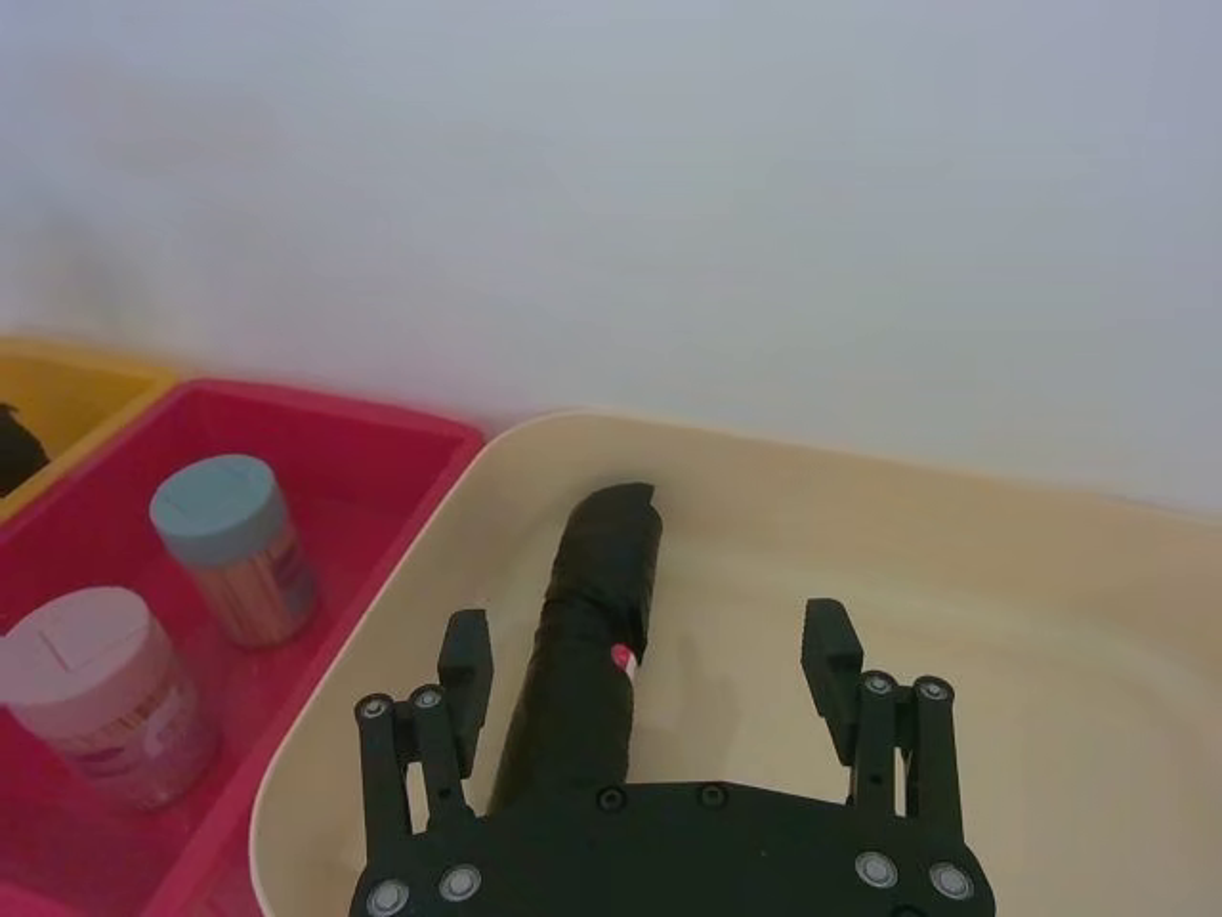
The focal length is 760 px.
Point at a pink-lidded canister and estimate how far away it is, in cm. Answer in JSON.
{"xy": [96, 682], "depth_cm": 24.7}
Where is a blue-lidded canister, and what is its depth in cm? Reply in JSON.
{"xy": [218, 511], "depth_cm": 30.8}
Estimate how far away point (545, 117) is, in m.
0.294
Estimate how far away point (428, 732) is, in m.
0.140
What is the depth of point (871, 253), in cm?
29.3
